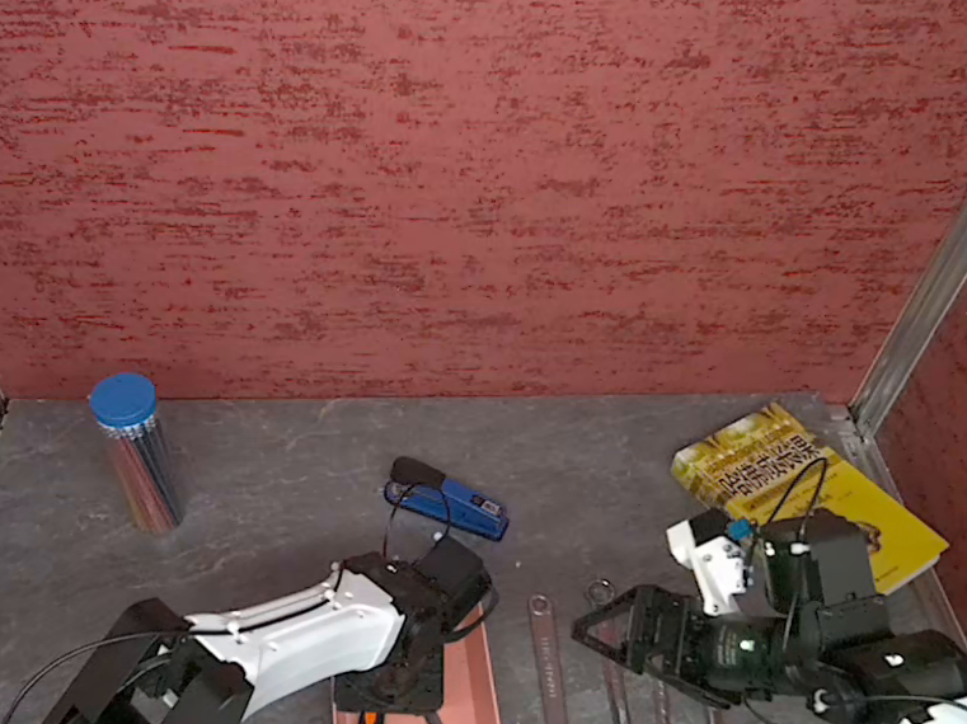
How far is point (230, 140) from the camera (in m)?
0.969
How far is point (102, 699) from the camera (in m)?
0.534
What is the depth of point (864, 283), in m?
1.123
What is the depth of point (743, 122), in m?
0.960
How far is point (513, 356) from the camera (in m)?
1.210
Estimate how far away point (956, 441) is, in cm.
110.0
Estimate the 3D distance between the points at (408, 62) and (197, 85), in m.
0.214
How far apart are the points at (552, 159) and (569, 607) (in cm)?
49.1
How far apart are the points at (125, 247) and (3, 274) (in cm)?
16.6
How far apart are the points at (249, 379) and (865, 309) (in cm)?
79.5
